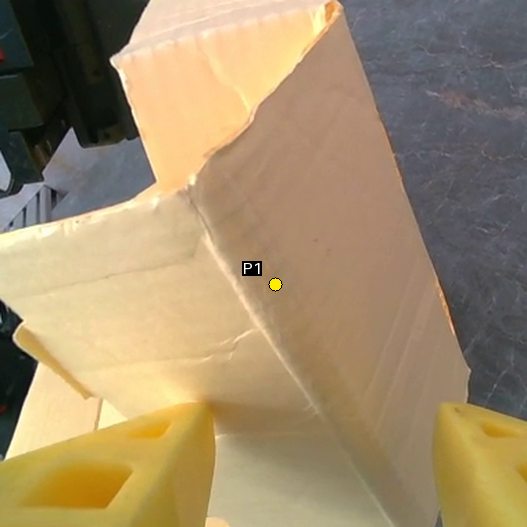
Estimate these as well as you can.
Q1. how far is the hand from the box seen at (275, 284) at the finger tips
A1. about 0.034 m

